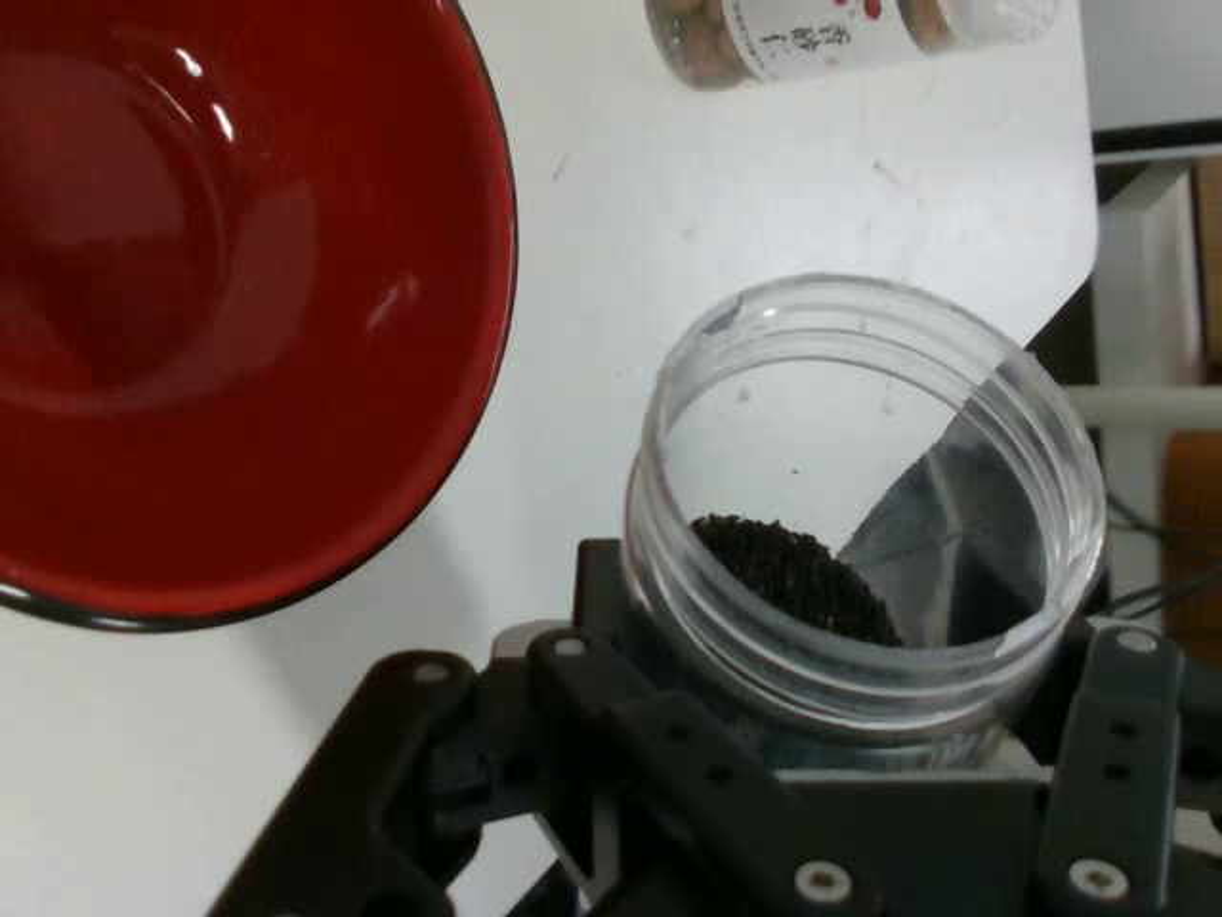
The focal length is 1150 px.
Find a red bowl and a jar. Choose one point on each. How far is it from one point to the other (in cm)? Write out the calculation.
Red bowl: pixel (256, 195), depth: about 27.7 cm
Jar: pixel (718, 42), depth: about 38.3 cm
Offset in the image plane: about 14.1 cm
Depth offset = 38.3 - 27.7 = 10.6 cm
Distance = sqrt(offset in the image plane^2 + depth offset^2) = sqrt(14.1^2 + 10.6^2) = 17.6 cm
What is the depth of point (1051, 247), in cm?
68.2
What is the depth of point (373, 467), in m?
0.260
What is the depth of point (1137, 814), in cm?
10.5
